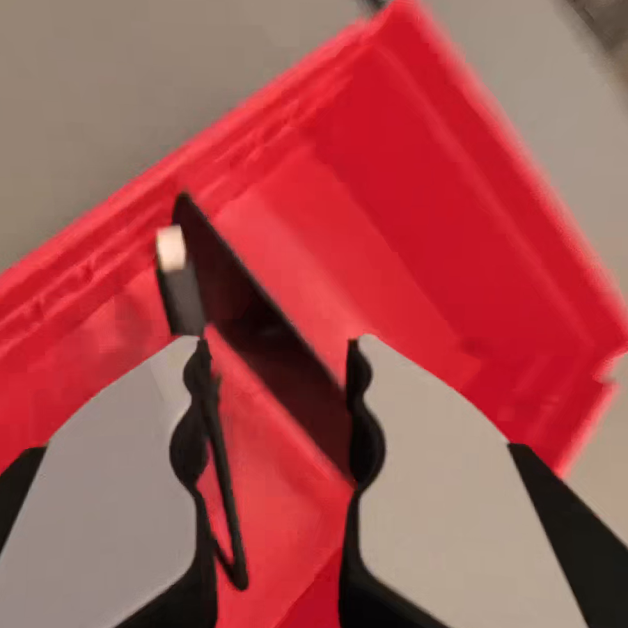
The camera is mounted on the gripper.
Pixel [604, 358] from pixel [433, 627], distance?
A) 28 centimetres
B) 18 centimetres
A
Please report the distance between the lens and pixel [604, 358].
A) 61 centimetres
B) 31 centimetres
B
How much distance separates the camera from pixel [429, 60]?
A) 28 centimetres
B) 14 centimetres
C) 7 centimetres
A
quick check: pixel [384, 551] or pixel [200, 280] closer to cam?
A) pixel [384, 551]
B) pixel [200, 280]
A
